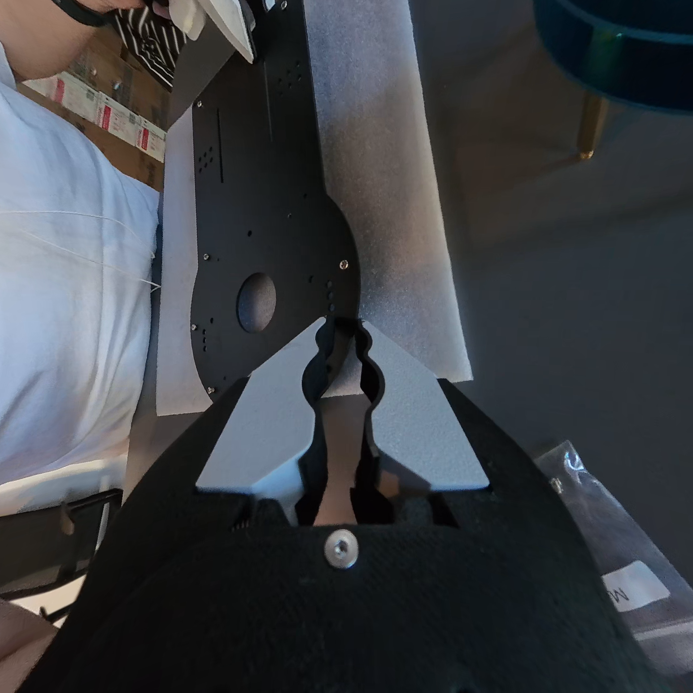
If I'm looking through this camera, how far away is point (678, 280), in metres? I'd estimate 0.094 m.
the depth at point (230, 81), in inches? 8.9 in, roughly.
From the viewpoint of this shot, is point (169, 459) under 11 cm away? Yes
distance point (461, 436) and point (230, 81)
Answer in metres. Roughly 0.300 m.
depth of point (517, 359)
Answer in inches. I'd estimate 4.6 in.
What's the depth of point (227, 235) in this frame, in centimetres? Estimated at 21.5 cm.
